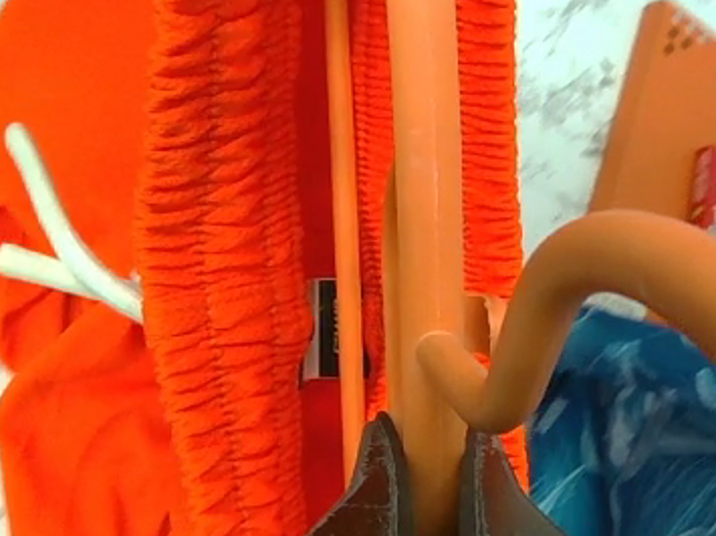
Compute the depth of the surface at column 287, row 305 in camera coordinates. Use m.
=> 0.190
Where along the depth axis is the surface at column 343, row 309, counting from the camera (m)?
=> 0.191
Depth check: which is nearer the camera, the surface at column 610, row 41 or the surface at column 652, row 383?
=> surface at column 652, row 383
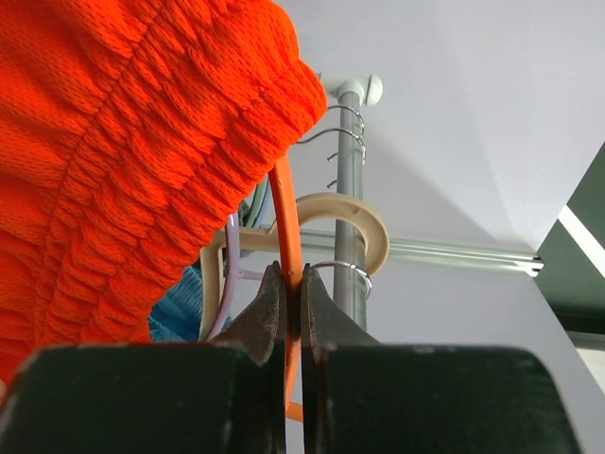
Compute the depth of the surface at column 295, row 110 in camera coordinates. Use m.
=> 0.105
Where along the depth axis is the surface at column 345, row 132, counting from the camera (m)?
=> 0.309
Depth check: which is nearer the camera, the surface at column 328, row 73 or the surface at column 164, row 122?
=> surface at column 164, row 122
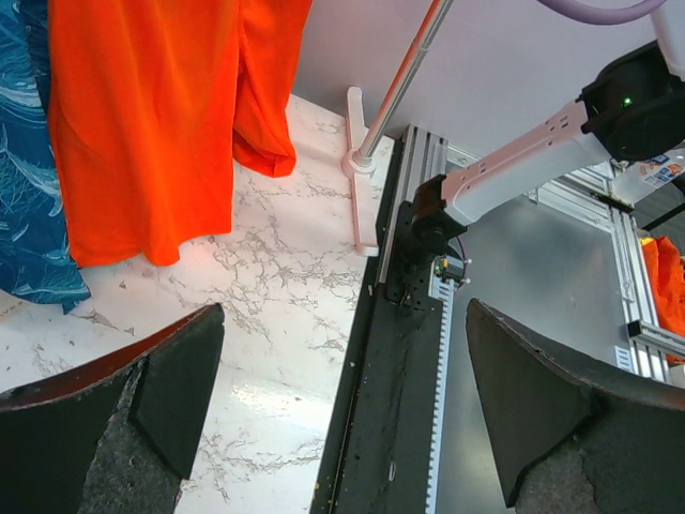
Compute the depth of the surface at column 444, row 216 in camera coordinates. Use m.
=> 0.563
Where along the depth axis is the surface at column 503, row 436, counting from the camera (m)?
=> 0.114
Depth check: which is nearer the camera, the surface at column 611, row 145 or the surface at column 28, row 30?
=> surface at column 28, row 30
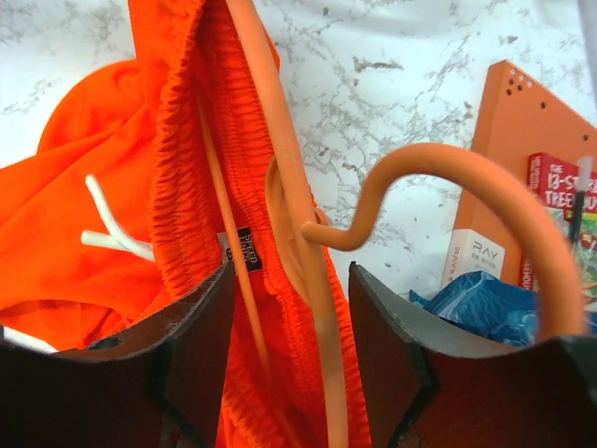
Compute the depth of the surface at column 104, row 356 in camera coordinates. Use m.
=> 0.063
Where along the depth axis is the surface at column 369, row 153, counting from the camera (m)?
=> 0.371
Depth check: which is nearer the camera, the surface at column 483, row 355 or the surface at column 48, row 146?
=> surface at column 483, row 355
